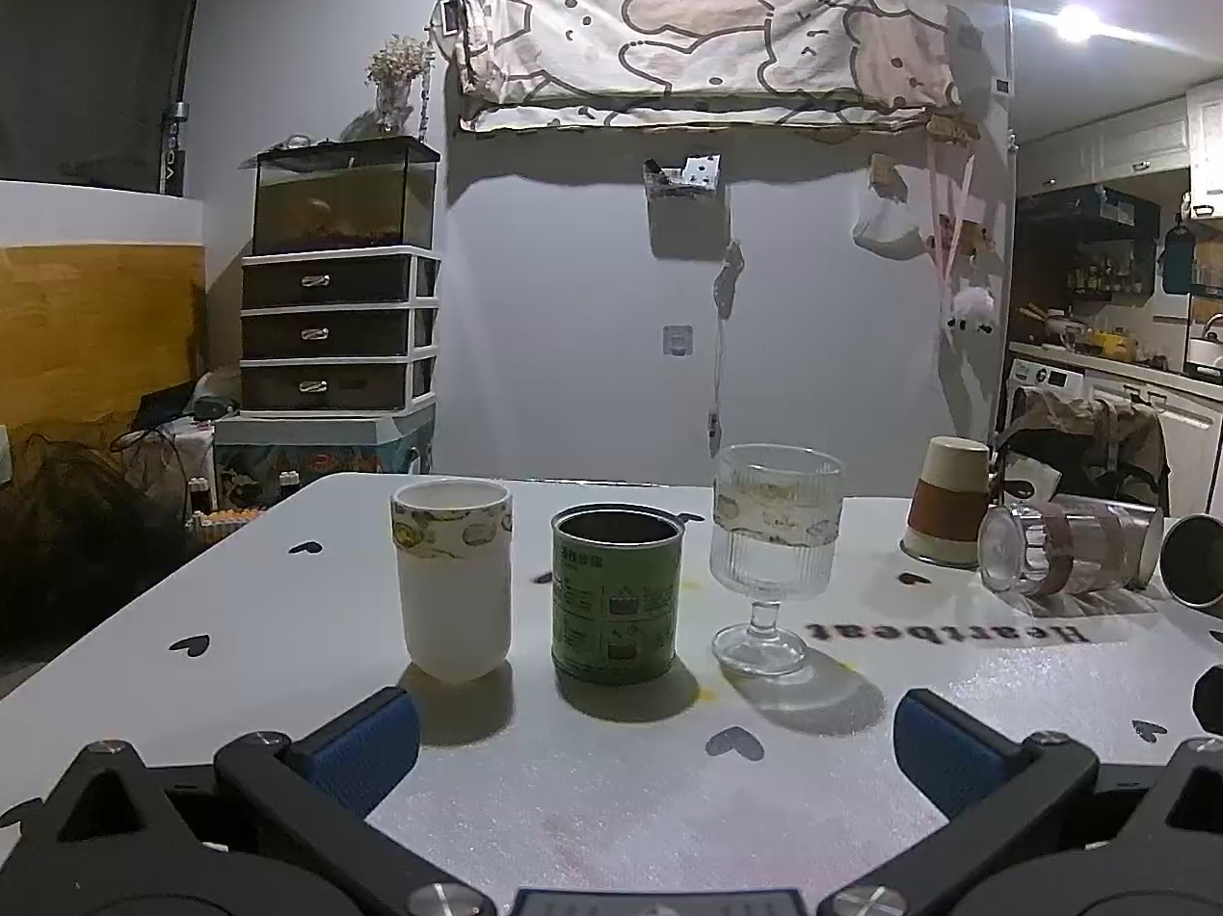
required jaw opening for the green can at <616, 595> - 2.7 inches
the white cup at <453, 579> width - 2.4 inches
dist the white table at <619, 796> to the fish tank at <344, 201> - 45.0 inches
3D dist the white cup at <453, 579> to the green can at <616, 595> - 3.4 inches
